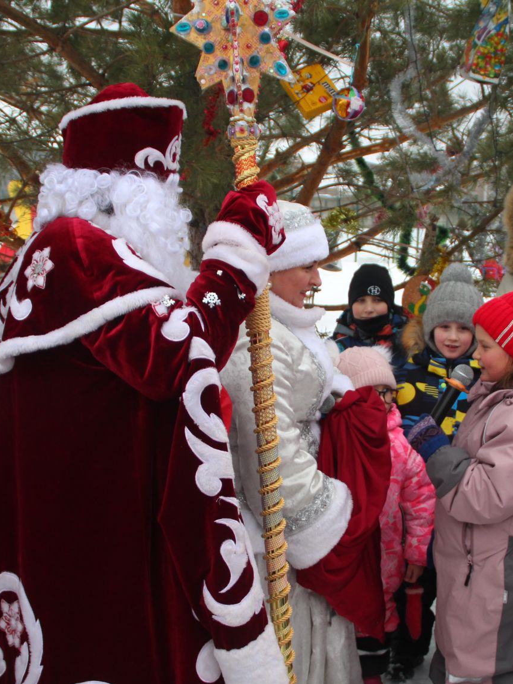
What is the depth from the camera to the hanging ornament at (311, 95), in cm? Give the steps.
Edge pixels: (299, 69), (326, 111)
Real size parallel to the image plane ≈ 16.3 cm
Size in the image = √((326 − 299)² + (111 − 69)²) = 50 px
Focal length ≈ 790 px
Distance = focal length × real size / size in the image = 790 × 16.3 / 50 = 257.5 cm
